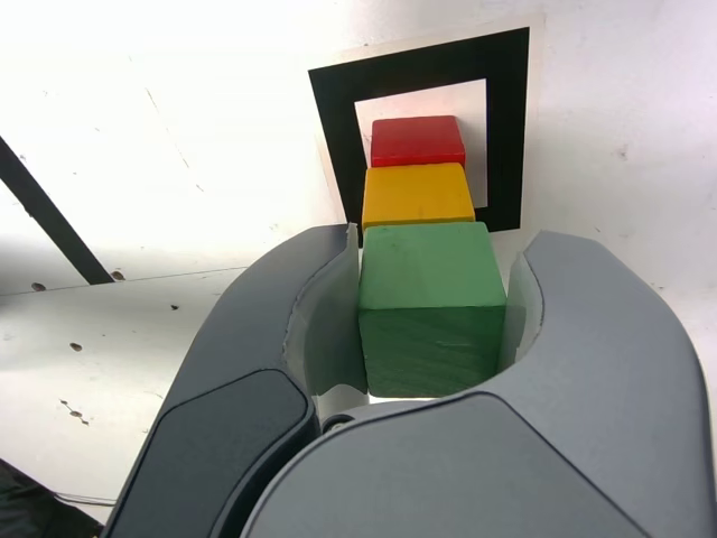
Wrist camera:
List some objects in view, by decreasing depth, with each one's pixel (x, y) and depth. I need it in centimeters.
- red block: [402, 141]; 19.4 cm
- yellow block: [439, 193]; 16.3 cm

